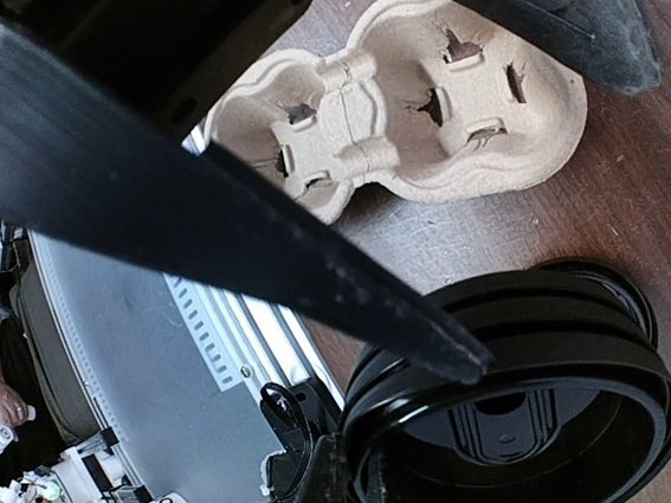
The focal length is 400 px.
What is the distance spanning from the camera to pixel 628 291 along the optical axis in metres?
0.142

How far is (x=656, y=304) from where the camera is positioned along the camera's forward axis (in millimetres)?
156

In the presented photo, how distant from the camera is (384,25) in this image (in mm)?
172

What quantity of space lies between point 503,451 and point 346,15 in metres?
0.243

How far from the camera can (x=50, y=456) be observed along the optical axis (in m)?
0.686

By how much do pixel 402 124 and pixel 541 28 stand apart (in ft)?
0.381

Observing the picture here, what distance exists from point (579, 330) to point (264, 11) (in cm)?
9.6

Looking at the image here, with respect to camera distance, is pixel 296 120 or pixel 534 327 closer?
pixel 534 327

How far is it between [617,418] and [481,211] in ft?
0.434

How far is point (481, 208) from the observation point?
7.91 inches

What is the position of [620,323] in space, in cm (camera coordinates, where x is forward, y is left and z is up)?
(6.8, -5.9, -1.5)

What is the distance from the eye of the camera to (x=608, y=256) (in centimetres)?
16.8

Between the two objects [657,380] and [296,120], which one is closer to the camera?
[657,380]

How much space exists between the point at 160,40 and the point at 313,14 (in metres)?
0.209

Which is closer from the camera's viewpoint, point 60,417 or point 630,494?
point 630,494

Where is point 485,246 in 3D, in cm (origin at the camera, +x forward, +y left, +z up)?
(20.3, -8.0, 0.2)

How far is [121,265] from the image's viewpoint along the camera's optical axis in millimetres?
412

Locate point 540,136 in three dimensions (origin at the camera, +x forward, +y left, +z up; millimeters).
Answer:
(165, -95, 53)

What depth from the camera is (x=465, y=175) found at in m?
0.161

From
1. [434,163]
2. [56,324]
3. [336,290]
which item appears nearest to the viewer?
[336,290]

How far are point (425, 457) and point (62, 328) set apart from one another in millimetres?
727

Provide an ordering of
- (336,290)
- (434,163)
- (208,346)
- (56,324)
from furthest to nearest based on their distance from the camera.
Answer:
(56,324), (208,346), (434,163), (336,290)

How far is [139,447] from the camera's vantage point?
0.504m
